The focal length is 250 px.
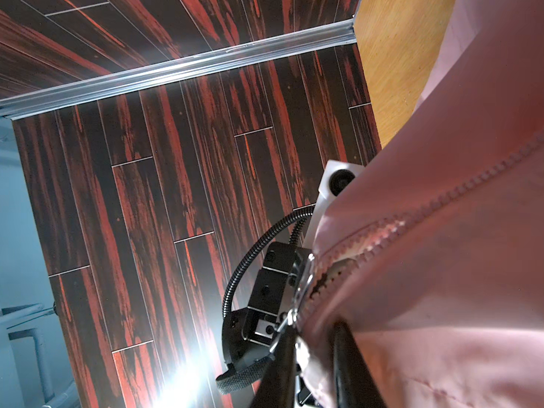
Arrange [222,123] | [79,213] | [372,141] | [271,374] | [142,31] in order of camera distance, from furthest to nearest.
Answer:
[79,213]
[222,123]
[372,141]
[142,31]
[271,374]

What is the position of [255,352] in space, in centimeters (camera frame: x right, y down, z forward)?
(-1.0, 9.9, 18.5)

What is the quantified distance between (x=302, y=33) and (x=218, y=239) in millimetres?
580

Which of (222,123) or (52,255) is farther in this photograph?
(52,255)

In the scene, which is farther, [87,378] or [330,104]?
[87,378]

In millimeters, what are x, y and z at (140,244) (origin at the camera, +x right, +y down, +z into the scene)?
(-349, 101, 754)

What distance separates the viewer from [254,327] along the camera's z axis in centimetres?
18.8

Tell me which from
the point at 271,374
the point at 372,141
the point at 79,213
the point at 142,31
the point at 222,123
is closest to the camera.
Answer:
the point at 271,374

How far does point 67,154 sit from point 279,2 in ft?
2.21

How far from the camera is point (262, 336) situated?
0.19 meters

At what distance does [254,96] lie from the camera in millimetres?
715

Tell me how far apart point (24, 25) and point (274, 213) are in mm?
589

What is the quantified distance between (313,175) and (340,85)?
0.847 ft

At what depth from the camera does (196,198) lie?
735 millimetres

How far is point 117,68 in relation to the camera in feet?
2.28

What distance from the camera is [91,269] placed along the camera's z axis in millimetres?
770

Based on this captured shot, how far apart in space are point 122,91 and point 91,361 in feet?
2.27

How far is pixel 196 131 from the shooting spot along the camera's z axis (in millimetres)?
733

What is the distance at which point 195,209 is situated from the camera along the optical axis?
0.74 meters

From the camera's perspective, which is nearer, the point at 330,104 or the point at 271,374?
the point at 271,374

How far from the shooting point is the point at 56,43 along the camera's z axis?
57.5cm

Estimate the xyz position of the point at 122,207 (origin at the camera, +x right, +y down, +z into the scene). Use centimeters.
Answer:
(-39.8, 0.7, 75.8)

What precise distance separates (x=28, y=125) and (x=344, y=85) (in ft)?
2.85
